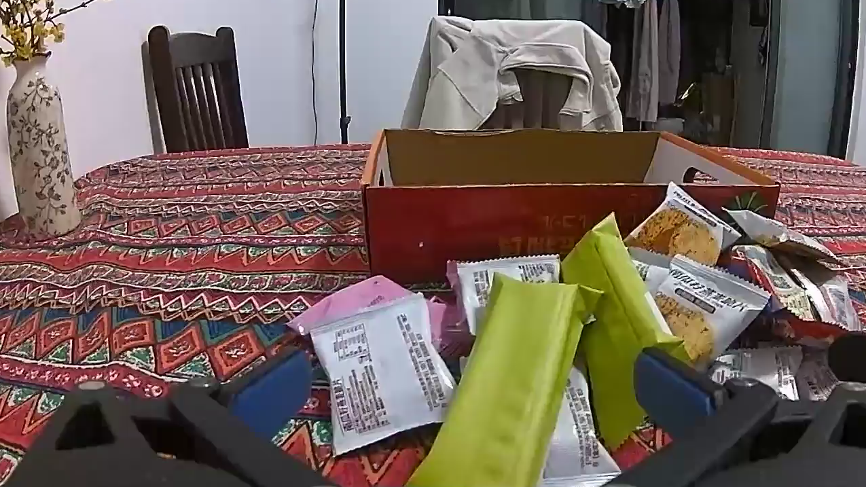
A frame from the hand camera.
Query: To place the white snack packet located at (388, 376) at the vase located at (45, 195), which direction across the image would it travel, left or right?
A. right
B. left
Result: B
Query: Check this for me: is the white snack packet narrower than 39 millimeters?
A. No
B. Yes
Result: A
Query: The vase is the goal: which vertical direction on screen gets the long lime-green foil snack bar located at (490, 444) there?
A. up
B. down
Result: A
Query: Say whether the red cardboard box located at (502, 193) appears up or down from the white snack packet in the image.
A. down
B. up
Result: B
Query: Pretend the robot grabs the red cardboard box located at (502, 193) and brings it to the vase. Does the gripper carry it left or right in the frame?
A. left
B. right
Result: A
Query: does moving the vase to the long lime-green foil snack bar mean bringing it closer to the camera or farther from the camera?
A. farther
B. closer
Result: B
